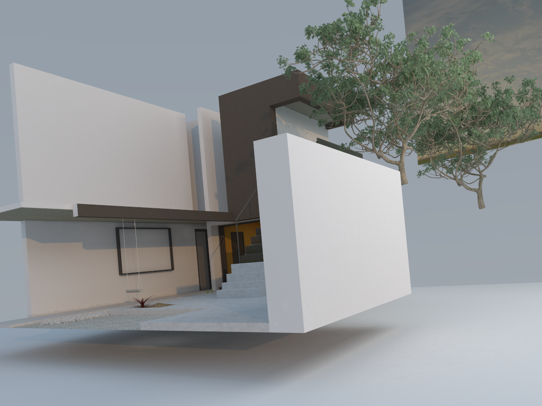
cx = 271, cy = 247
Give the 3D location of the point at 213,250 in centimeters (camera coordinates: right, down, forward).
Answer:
(-181, 12, 1461)

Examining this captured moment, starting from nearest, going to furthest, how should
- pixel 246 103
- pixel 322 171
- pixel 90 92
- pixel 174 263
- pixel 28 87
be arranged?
pixel 322 171, pixel 28 87, pixel 90 92, pixel 246 103, pixel 174 263

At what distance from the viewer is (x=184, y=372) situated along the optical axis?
22.2ft

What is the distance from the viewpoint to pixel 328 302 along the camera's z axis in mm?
6029

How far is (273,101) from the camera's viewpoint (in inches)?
506

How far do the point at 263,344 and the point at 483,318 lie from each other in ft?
14.5

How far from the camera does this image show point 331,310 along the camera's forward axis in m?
6.06

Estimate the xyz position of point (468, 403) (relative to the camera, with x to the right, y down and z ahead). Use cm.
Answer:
(188, 149, 444)

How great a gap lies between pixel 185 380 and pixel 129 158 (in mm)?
8627

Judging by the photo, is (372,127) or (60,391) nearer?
(60,391)

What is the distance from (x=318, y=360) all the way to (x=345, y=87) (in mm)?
6247

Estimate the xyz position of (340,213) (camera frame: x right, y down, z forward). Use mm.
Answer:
(968, -467, 6549)

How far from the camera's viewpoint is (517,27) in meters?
19.6

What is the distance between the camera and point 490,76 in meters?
20.5

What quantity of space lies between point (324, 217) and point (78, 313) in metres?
6.72

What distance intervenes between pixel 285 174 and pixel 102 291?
27.0ft

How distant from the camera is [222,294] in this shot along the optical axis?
10312 mm

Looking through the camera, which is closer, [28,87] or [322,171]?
[322,171]

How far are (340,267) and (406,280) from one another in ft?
9.41

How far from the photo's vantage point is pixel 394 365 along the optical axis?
20.1 ft

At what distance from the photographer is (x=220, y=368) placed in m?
6.85

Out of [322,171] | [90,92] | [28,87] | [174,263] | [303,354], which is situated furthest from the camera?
[174,263]

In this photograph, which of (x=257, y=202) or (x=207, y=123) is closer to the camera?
(x=257, y=202)
